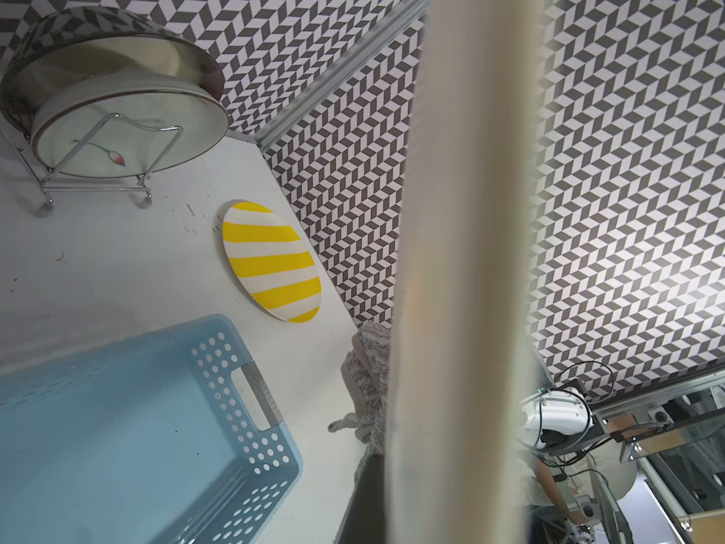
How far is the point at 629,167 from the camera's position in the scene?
0.622m

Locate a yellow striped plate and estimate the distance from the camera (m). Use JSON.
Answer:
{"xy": [273, 264], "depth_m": 0.650}

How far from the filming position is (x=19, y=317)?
293mm

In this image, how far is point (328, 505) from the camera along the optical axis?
489 mm

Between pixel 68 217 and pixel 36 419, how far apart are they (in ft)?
0.703

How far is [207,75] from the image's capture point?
0.333 metres

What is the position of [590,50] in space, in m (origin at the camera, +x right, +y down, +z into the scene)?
(0.438, -0.399, 0.596)

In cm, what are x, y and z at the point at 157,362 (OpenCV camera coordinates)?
(-24.6, 10.4, 36.8)

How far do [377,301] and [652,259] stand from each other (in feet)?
2.058

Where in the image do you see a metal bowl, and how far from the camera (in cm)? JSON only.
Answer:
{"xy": [124, 60], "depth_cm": 28.2}

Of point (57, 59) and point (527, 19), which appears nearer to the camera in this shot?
point (527, 19)

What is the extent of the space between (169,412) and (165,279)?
174 mm

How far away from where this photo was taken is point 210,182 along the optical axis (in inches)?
24.14

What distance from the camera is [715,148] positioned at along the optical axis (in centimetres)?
58.0

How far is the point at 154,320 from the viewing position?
0.396 metres

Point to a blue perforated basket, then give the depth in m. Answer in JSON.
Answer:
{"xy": [263, 471], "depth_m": 0.381}

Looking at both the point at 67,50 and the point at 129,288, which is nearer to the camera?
the point at 67,50

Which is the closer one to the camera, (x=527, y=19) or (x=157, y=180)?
(x=527, y=19)

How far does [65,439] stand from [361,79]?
0.761 metres

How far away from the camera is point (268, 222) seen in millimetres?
701
